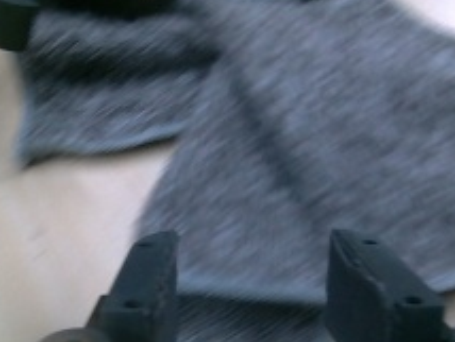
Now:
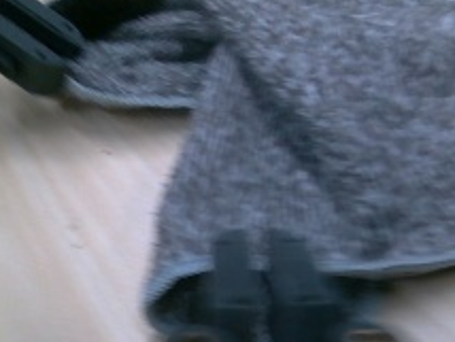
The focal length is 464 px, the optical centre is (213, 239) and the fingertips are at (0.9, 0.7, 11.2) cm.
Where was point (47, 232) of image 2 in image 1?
[13, 239]
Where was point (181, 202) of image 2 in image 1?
[161, 212]
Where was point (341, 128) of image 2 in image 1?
[323, 153]
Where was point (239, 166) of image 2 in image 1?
[220, 182]
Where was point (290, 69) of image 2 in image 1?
[283, 90]
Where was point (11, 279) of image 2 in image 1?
out of view
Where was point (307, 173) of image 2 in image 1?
[283, 195]
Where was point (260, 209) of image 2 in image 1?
[236, 225]
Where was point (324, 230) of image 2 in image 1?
[291, 253]
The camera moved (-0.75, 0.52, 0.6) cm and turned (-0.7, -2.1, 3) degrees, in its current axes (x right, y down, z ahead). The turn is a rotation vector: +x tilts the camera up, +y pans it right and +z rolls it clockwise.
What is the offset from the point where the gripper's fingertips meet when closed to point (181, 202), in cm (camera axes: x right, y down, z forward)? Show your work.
Match in image 1: (161, 212)
Lens distortion: small
With the camera's turn undone = (161, 212) rotated by (0.7, 2.1, -3) degrees = (177, 209)
Shift in y = 209 - 202 = 7 px, too small to triangulate
Depth ≈ 16.7 cm
Right of the camera = (x - centre x) * depth / focal length = (181 - 213) * 16.7 / 464 = -1.2 cm
Down from the camera = (y - centre y) * depth / focal length = (202 - 239) * 16.7 / 464 = -1.3 cm
From the fingertips = (right, down, depth) - fingertips = (-1.2, -1.3, 16.7) - (0.9, 0.7, 11.2) = (-2.1, -2.0, 5.5) cm
Between the fingers? no
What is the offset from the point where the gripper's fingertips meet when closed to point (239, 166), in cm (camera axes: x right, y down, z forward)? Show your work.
Match in image 1: (220, 182)
Lens distortion: small
With the camera's turn undone = (220, 182) rotated by (0.7, 2.1, -3) degrees = (234, 175)
Shift in y = 175 - 166 = 9 px, too small to triangulate
Depth ≈ 17.4 cm
Right of the camera = (x - centre x) * depth / focal length = (239 - 213) * 17.4 / 464 = 1.0 cm
Down from the camera = (y - centre y) * depth / focal length = (166 - 239) * 17.4 / 464 = -2.7 cm
From the fingertips = (right, down, depth) - fingertips = (1.0, -2.7, 17.4) - (0.9, 0.7, 11.2) = (0.1, -3.4, 6.2) cm
Between the fingers? no
